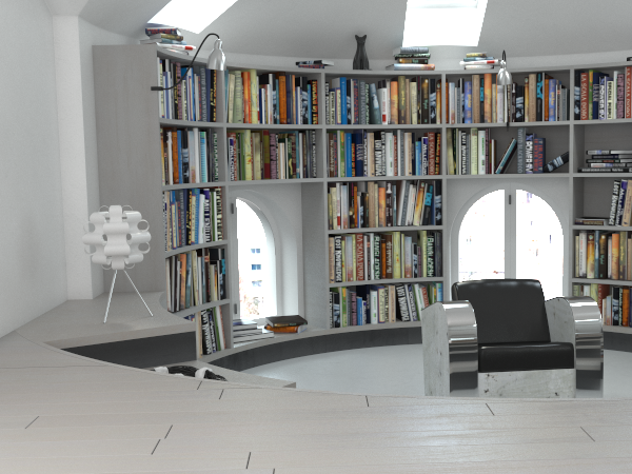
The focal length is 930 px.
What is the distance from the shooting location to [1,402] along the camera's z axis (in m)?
2.86

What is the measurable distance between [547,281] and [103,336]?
96.4 feet

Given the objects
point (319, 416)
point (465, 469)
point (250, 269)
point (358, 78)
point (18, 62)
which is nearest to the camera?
point (465, 469)

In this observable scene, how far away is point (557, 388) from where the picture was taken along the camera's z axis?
4757 millimetres

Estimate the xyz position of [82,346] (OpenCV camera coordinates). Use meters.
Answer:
(-0.97, 0.46, 3.93)

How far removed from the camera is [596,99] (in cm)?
663

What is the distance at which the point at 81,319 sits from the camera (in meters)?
4.37

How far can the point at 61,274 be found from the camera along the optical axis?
4.92 meters

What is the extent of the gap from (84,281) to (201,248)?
113cm

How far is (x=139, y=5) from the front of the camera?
17.7 feet

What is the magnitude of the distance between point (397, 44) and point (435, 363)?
2966 mm

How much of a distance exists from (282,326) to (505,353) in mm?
2299

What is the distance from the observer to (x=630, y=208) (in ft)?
21.5

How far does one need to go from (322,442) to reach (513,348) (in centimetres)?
259

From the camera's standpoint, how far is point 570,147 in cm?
674

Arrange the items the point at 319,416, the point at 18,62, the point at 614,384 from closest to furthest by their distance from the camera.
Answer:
the point at 319,416 → the point at 18,62 → the point at 614,384

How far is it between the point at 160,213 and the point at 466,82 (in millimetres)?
2802

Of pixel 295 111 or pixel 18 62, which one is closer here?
pixel 18 62

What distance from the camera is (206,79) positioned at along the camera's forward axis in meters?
6.07

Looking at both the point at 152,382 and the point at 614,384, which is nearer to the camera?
the point at 152,382

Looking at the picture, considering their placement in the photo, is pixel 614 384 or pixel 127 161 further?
pixel 614 384

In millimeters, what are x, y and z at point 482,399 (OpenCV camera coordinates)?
(495, 483, 2738)

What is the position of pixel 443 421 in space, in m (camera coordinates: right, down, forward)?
(0.35, 0.50, 2.52)
